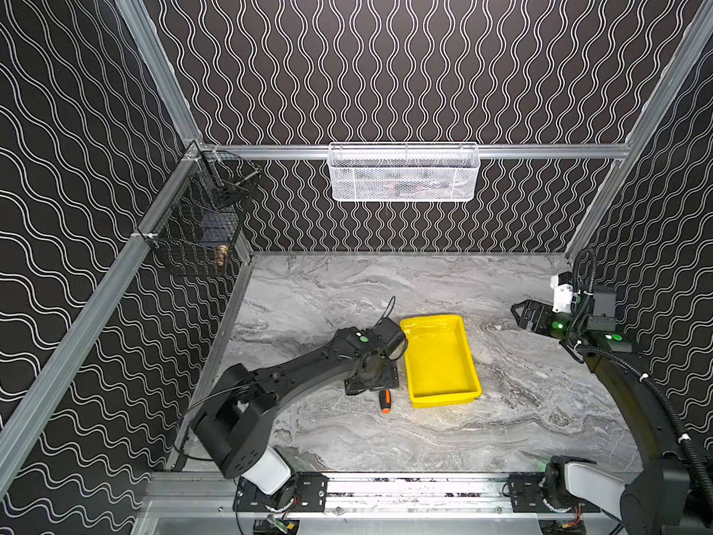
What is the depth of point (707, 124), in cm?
72.2
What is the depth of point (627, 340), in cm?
57.6
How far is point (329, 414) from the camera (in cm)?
87.6
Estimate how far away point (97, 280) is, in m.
0.628
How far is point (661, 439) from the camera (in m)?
0.435
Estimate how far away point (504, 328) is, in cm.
103.4
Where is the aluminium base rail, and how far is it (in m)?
(218, 509), 0.738 m
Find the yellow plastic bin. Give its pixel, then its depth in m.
(443, 370), 0.947 m
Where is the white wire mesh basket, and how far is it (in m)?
(390, 165), 0.606 m
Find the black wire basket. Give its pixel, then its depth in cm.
(197, 230), 95.8 cm
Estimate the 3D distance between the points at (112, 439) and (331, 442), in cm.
43.8
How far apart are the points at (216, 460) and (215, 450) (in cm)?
1.3
